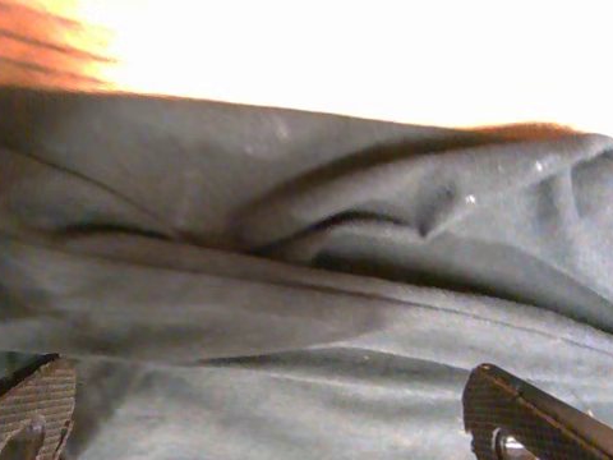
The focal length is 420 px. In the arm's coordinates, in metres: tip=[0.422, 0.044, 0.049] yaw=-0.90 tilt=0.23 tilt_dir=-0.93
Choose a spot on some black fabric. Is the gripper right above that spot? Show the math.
Black fabric: pixel (275, 262)
Going straight down, the gripper lands at: (233, 260)
Error right in the picture ≈ 0.015 m
Error up in the picture ≈ -0.003 m
Picture right, in the arm's axes = (cos(yaw), sin(yaw)) = (cos(-0.90), sin(-0.90)) = (0.622, -0.783)
Picture up, in the arm's axes = (-sin(yaw), cos(yaw)) = (0.783, 0.622)
Move = error right * picture right + error up * picture up = 0.015 * (0.622, -0.783) + (-0.003) * (0.783, 0.622) = (0.007, -0.014) m
Target = tip + move = (0.422, 0.044) + (0.007, -0.014) = (0.429, 0.030) m
Distance to move = sqrt(0.007^2 + (-0.014)^2) = 0.016 m
Lined up (within 0.02 m)? 0.016 < 0.02, so yes
